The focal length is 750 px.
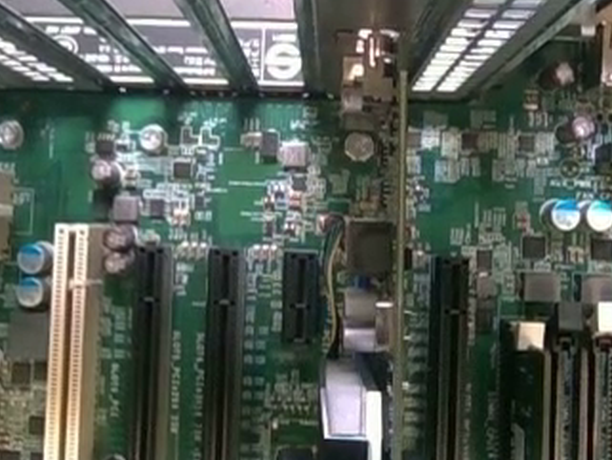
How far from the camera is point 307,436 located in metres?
0.21

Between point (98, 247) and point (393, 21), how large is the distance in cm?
11.1

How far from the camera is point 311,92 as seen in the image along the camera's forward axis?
0.675 ft

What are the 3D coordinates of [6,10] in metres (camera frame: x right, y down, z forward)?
(-0.056, -0.041, 0.136)

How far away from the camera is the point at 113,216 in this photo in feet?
0.70

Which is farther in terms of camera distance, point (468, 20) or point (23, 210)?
point (23, 210)

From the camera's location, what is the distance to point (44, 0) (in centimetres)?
13.2

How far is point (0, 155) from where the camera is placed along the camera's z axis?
0.21 metres

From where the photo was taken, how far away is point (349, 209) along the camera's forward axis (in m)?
0.21

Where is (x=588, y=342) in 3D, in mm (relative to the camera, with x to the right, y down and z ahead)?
(75, 30, 202)

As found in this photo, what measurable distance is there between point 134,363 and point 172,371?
0.036 ft

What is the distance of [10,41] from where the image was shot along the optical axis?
0.16 metres

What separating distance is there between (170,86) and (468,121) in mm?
84

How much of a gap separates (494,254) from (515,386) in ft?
0.12

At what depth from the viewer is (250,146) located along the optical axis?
213mm

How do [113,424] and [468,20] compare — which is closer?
[468,20]

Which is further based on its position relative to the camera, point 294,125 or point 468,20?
point 294,125

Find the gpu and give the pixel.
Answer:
(393, 294)
